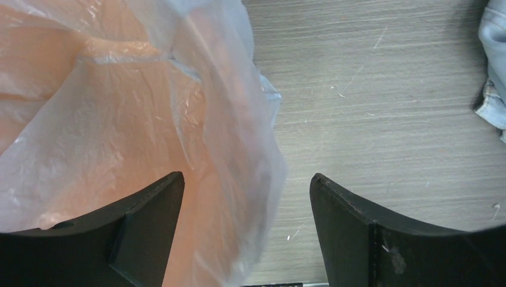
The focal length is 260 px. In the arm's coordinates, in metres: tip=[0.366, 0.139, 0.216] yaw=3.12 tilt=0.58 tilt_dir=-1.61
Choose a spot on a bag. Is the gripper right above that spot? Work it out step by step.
Bag: at (139, 100)
Where the gripper would land: (244, 116)
Error right in the image: about -0.128 m
Error up in the image: about 0.024 m
Image right, in the arm's axes = (cos(yaw), sin(yaw)) = (cos(3.12), sin(3.12)) = (-1.000, 0.022)
Image up, in the arm's axes = (-sin(yaw), cos(yaw)) = (-0.022, -1.000)
Move = error right * image right + error up * image up = -0.128 * (-1.000, 0.022) + 0.024 * (-0.022, -1.000) = (0.127, -0.027) m
Target = tip + move = (0.366, 0.139) + (0.127, -0.027) = (0.493, 0.112) m
Distance to move = sqrt(0.127^2 + (-0.027)^2) = 0.130 m
Lined up (within 0.02 m)? 0.130 >= 0.02, so no
